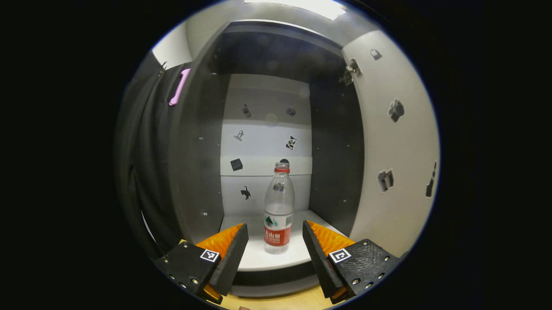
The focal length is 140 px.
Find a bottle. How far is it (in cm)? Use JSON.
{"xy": [278, 208], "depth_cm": 23.4}
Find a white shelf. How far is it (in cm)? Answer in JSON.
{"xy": [258, 258], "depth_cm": 22.2}
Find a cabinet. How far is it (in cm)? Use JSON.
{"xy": [196, 163], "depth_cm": 22.7}
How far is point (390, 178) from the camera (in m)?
0.195
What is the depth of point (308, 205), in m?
0.538
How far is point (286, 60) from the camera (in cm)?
35.2
